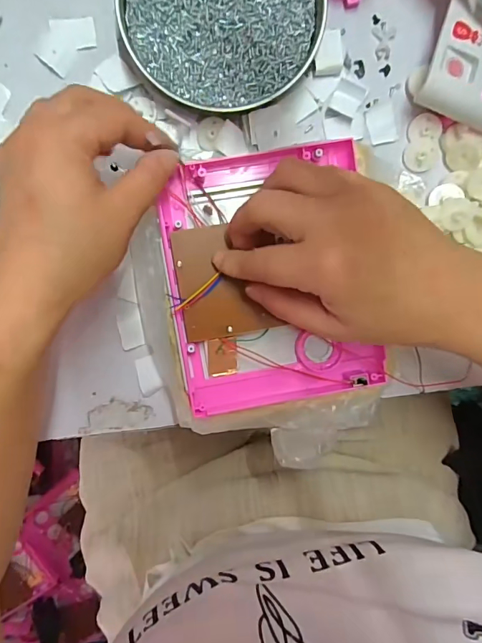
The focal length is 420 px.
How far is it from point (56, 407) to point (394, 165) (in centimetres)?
31.0

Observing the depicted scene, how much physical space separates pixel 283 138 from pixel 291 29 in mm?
67

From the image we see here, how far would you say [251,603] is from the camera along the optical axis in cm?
21.9

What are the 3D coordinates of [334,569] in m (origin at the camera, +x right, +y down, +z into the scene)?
(0.052, 0.138, 0.242)

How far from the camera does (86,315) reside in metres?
0.303

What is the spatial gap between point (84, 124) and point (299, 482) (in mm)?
316

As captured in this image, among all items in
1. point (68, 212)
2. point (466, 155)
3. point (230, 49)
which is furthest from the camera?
point (466, 155)

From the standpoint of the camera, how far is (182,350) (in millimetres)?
274

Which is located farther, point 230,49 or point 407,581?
point 230,49

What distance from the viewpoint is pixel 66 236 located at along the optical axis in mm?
190

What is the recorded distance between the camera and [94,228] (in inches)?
7.78

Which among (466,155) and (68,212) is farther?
(466,155)

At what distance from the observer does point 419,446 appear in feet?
1.418

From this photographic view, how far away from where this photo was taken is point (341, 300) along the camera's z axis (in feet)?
0.700

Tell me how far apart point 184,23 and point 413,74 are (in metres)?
0.169

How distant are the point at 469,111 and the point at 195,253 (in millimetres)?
215

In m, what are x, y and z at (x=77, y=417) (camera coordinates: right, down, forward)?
(-0.123, 0.071, 0.311)

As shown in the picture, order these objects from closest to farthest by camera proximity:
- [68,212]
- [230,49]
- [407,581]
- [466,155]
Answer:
1. [68,212]
2. [407,581]
3. [230,49]
4. [466,155]

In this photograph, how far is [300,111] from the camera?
307 mm

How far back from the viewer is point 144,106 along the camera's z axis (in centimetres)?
29.0

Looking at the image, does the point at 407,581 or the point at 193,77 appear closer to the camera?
the point at 407,581

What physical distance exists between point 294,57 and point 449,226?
0.161 m

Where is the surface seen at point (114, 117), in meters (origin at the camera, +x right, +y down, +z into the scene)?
(-0.065, -0.105, 0.212)
